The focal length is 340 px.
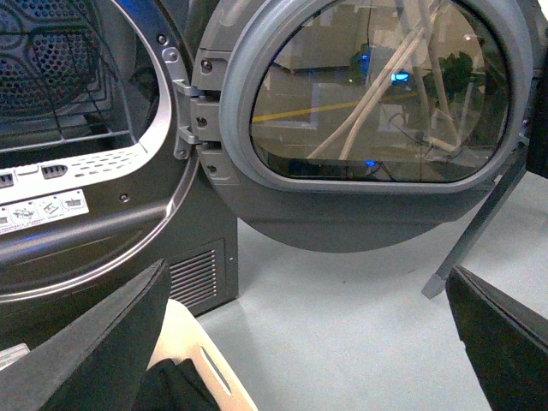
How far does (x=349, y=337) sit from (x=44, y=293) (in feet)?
1.838

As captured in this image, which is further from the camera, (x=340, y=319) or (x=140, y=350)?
(x=340, y=319)

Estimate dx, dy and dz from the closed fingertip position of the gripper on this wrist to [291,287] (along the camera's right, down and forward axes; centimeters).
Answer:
(3.4, 17.0, 74.0)

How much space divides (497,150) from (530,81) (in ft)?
0.327

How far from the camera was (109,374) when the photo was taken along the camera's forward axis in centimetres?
7.1

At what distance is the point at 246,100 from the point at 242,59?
44 millimetres

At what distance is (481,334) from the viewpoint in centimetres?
8.5

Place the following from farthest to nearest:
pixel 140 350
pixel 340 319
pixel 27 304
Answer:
pixel 340 319 > pixel 27 304 > pixel 140 350

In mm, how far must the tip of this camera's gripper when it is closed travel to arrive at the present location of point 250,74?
323

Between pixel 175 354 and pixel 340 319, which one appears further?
pixel 340 319

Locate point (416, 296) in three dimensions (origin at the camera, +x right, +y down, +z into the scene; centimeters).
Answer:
(35.3, 21.2, 83.9)

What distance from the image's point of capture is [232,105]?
1.299 feet

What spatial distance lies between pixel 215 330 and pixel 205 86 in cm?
51.7

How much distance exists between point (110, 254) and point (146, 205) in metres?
0.092

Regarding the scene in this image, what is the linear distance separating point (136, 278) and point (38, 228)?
1.475ft

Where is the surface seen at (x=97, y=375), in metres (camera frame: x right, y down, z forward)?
(-0.035, 0.033, 0.067)

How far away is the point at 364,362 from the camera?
66.9cm

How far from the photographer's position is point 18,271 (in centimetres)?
44.8

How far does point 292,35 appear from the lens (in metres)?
0.368

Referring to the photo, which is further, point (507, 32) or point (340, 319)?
point (340, 319)

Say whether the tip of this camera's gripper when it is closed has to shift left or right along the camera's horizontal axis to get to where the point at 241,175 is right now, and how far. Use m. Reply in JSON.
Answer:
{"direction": "left", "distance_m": 0.054}

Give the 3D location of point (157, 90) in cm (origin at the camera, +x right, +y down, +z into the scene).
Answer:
(-16.4, -17.1, 48.2)

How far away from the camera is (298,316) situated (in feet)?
2.498

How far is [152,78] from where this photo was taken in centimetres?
49.4

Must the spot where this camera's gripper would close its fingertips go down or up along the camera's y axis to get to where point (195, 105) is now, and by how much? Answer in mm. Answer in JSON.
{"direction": "up", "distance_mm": 146}

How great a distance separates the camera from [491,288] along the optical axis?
0.279ft

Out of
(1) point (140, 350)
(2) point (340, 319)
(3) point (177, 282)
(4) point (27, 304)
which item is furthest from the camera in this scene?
(2) point (340, 319)
